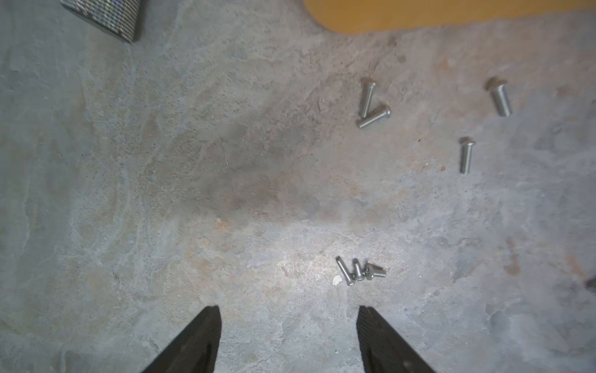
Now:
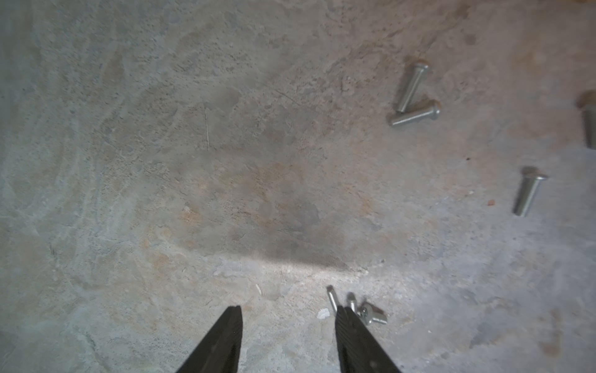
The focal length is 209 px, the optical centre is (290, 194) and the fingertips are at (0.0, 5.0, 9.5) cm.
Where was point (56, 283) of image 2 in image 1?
[120, 301]
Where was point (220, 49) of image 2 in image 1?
[227, 98]
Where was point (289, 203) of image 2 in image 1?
[295, 199]
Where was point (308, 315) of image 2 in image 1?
[325, 284]
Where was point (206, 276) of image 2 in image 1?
[240, 269]
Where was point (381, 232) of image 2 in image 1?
[368, 206]
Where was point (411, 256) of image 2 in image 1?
[394, 220]
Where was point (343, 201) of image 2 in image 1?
[335, 189]
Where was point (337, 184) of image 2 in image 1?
[329, 178]
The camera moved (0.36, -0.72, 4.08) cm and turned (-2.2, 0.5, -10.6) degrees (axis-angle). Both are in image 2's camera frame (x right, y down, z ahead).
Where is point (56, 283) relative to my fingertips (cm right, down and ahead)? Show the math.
Match in image 1: (120, 301)
Lens distortion: small
With the camera's turn undone = (120, 301) rotated by (2.2, -0.5, 10.6) degrees = (104, 259)
Shift in x = 104 - 56 = 48 px
Pixels from centre = 104 - 290 = -186 px
Depth = (focal length * move right - pixels from centre * move ahead) / shift = (209 * 0.36 - (-186) * 4.08) / 48 = (75.24 - (-758.88)) / 48 = 834.12 / 48 = 17.4 cm
Right of the camera ~ -19.6 cm
Down from the camera ~ 6.8 cm
Offset = (right, down, depth) - fingertips = (-19.6, 6.8, 17.4) - (0.0, 5.0, 9.5) = (-19.6, 1.8, 7.9) cm
Between the fingers? no
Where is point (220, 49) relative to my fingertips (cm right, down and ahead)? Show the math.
Match in image 1: (227, 98)
Lens distortion: small
With the camera's turn undone = (227, 98) rotated by (2.2, -0.5, 10.6) degrees = (244, 77)
Shift in y = 77 - 49 = 28 px
Pixels from centre = 77 - 194 = -117 px
Depth = (focal length * move down - pixels from centre * move ahead) / shift = (209 * (-0.72) - (-117) * 4.08) / 28 = (-150.48 - (-477.36)) / 28 = 326.88 / 28 = 11.7 cm
Right of the camera ~ -3.9 cm
Down from the camera ~ -7.7 cm
Offset = (right, down, depth) - fingertips = (-3.9, -7.7, 11.7) - (0.0, 5.0, 9.5) = (-3.9, -12.7, 2.2) cm
Between the fingers? no
